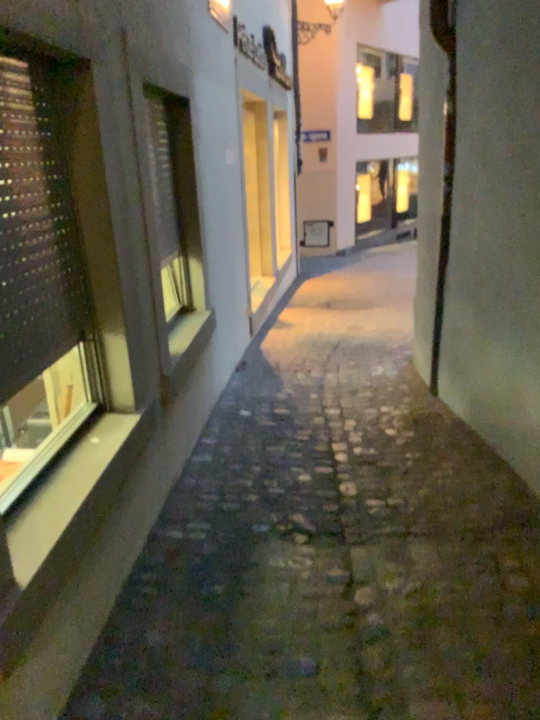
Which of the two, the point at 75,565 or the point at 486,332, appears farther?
the point at 486,332

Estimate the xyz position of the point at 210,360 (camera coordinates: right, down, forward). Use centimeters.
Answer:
(-36, 5, 367)

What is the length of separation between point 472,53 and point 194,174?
154 cm

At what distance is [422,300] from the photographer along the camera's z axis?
389 centimetres

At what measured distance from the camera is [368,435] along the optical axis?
331 cm

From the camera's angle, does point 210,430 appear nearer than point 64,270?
No

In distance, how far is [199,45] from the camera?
11.1 feet

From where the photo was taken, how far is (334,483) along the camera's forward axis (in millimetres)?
2762

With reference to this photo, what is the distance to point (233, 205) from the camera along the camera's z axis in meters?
4.44

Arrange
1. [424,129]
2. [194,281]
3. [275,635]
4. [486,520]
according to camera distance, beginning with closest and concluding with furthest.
[275,635], [486,520], [194,281], [424,129]

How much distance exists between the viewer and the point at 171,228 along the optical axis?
9.17 ft

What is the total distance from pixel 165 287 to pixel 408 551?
1533 millimetres

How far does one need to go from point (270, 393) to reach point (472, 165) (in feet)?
6.22

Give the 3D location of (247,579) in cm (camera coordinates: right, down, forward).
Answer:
(-7, 80, 206)

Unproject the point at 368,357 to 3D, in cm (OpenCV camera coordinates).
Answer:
(83, 4, 489)

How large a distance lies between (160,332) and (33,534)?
1206 mm

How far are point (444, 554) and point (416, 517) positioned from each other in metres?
0.27

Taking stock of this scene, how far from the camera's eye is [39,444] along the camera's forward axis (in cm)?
176

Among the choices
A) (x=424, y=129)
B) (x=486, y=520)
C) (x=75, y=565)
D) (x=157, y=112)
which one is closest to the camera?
(x=75, y=565)

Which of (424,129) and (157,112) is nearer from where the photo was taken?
(157,112)

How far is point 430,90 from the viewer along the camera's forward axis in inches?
140

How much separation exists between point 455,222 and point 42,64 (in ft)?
7.82

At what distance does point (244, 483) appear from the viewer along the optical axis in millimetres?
2756
